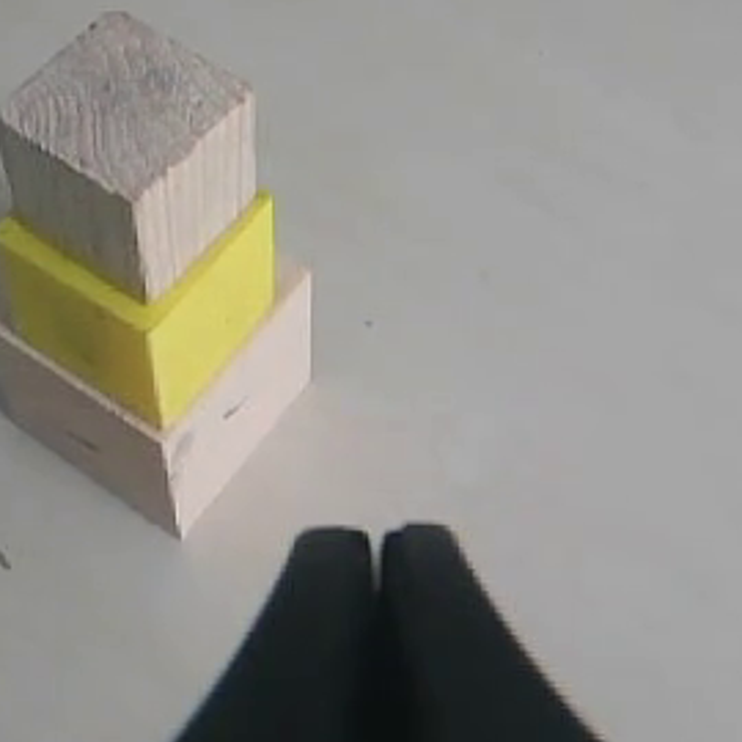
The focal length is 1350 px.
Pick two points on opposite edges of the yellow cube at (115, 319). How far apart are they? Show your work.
Actual size ≈ 8.1 cm
Edges: (15, 329), (270, 305)
Size in the image = √((270 - 15)² + (329 - 305)²) = 256 px
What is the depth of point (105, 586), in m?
0.48
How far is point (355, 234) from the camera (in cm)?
56.8
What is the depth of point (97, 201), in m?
0.35
